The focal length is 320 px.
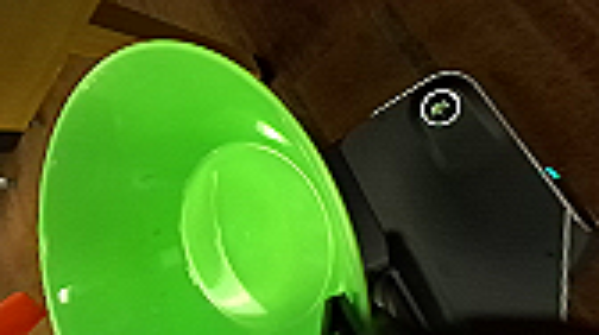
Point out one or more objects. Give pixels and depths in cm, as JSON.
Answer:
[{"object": "bright green bowl", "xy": [183, 201], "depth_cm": 19.7}]

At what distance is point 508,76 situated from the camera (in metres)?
0.68

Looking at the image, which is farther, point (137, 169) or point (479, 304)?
point (479, 304)

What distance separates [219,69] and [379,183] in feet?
1.46

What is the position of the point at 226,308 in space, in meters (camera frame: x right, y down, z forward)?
(-0.041, 0.080, 0.183)

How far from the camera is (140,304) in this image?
0.17 metres

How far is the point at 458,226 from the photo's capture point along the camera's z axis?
0.48 m

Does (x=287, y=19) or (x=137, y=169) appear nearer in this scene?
(x=137, y=169)

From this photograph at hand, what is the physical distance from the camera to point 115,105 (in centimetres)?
16.1

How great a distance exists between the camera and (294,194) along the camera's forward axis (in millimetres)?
160

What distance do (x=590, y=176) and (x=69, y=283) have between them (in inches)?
32.01

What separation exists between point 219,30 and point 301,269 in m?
1.11

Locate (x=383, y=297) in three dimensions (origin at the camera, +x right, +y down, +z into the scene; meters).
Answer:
(0.120, 0.186, 0.459)

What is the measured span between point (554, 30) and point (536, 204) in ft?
1.41

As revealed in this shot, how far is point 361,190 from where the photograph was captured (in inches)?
21.76

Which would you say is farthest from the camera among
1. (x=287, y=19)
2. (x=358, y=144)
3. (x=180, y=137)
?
(x=287, y=19)

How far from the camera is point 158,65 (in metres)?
0.14

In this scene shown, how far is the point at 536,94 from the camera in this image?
657 mm
